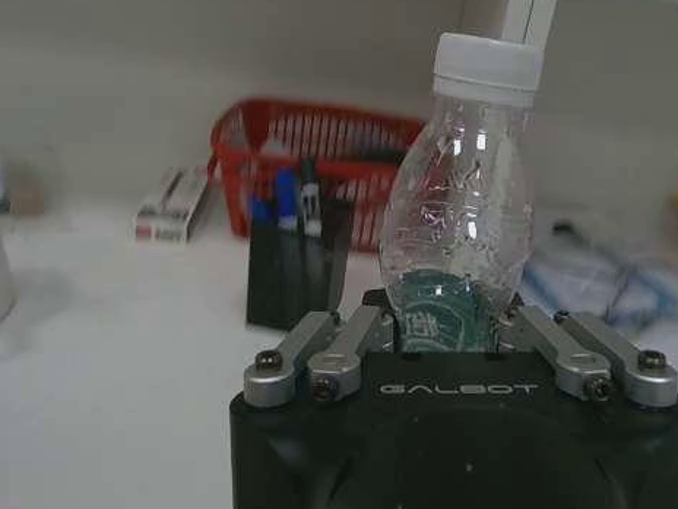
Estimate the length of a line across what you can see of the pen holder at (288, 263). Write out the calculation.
True size ~ 8.2 cm
Endpoints: (249, 261), (345, 266)
Size in the image = sqrt((345 - 249)**2 + (266 - 261)**2) = 96 px
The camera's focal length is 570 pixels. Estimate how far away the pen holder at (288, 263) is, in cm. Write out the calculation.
Depth = focal length * true size / size in the image = 570 * 8.2 / 96 = 48.7 cm
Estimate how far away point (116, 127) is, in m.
0.732
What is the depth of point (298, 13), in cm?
68.3
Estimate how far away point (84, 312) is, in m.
0.487
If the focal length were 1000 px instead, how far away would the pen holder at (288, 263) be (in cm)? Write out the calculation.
Depth = focal length * true size / size in the image = 1000 * 8.2 / 96 = 85.4 cm
